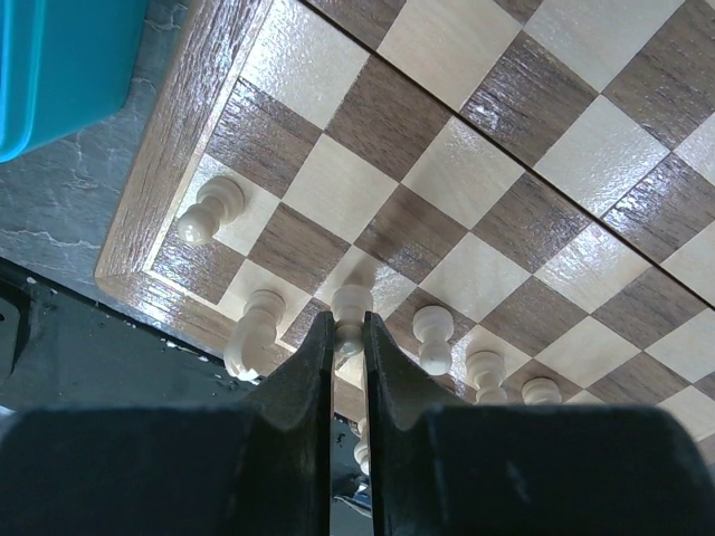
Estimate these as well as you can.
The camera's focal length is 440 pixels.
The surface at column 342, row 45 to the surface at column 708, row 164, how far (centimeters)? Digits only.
11.9
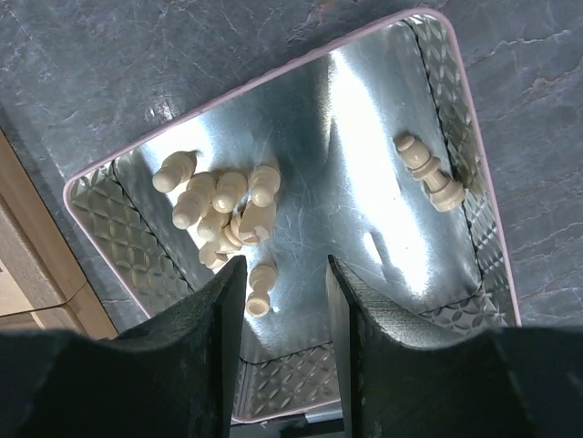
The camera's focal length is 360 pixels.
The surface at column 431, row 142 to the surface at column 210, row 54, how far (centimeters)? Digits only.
11.9
